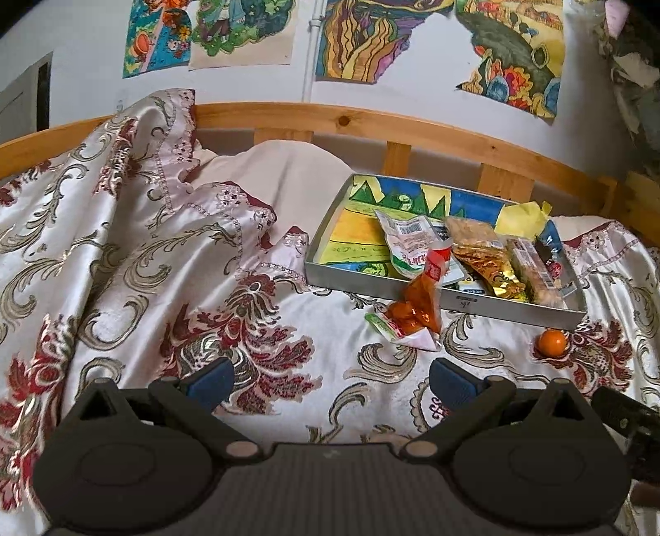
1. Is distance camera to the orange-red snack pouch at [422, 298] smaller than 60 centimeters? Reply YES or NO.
YES
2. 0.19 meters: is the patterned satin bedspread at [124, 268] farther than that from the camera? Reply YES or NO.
YES
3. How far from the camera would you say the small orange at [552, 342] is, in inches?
10.2 inches or so.
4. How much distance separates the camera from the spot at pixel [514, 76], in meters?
The camera is 0.438 meters from the spot at pixel [514, 76].
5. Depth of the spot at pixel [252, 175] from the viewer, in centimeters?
Maybe 44.7 centimeters.
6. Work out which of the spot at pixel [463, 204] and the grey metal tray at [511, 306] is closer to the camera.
It's the grey metal tray at [511, 306].
